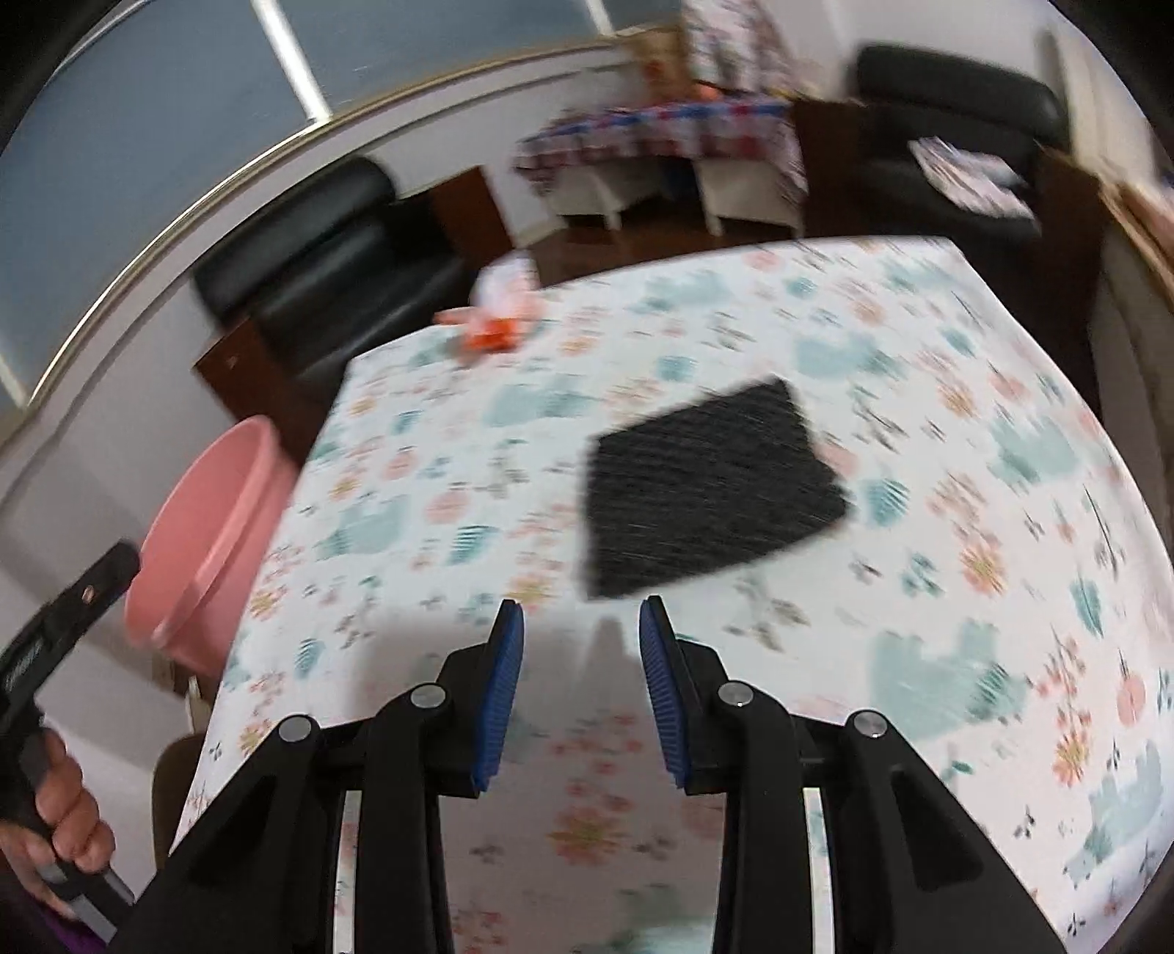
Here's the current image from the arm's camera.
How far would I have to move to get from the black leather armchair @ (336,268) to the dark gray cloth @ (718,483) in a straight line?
The estimated distance from the dark gray cloth @ (718,483) to the black leather armchair @ (336,268) is 152 centimetres.
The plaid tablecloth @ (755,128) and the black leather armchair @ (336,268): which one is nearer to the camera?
Looking at the plaid tablecloth @ (755,128) and the black leather armchair @ (336,268), what sits nearer the lens is the plaid tablecloth.
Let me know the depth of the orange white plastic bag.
Relative to the camera, the orange white plastic bag sits at a depth of 27 centimetres.
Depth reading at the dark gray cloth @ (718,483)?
The estimated depth of the dark gray cloth @ (718,483) from the camera is 16 centimetres.
